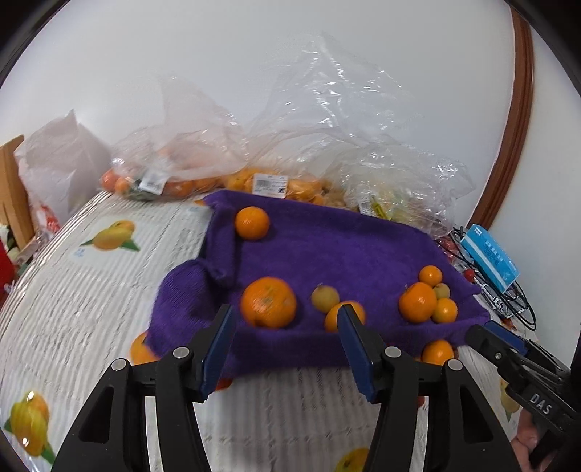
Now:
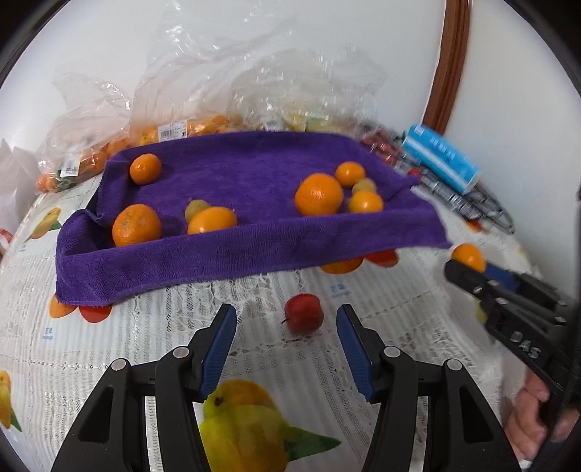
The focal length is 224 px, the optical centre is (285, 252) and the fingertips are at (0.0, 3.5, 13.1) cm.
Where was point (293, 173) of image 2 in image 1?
[386, 265]
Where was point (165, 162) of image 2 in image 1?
[271, 222]
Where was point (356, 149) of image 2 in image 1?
[434, 250]
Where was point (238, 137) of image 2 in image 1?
[340, 215]
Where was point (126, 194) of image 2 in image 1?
[235, 248]
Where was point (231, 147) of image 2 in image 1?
[330, 223]
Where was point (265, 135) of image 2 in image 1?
[362, 219]
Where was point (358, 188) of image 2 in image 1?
[440, 293]
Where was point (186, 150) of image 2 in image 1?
[289, 213]
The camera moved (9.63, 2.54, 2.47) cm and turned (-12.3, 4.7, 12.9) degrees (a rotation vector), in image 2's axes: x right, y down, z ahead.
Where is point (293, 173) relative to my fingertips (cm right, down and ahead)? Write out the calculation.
In image 1: (386, 265)
Lens distortion: too large to triangulate
Depth by eye ≈ 26.2 cm
Right of the camera ≈ 1.0 cm
Down from the camera ≈ -9.7 cm
Offset = (right, down, depth) - fingertips = (1.0, -9.7, 26.2) - (0.0, 3.5, 13.1) = (1.0, -13.2, 13.1) cm
Would closing now pinch that exact spot? no
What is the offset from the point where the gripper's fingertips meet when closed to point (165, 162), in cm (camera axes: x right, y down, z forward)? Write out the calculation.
In image 1: (271, 222)
Lens distortion: too large to triangulate
Depth by eye ≈ 24.7 cm
Right of the camera ≈ -15.9 cm
Down from the camera ≈ -11.8 cm
Offset = (right, down, depth) - fingertips = (-15.9, -11.8, 24.7) - (0.0, 3.5, 13.1) = (-15.9, -15.3, 11.6) cm
Would closing now pinch that exact spot? no
